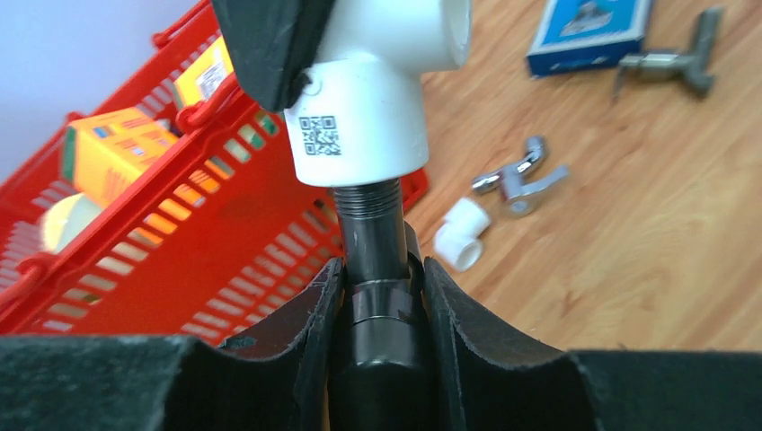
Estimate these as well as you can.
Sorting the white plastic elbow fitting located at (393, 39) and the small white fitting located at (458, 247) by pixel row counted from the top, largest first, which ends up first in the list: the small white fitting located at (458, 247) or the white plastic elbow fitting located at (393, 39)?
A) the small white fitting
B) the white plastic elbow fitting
A
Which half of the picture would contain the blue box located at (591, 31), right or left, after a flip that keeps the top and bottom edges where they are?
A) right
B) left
B
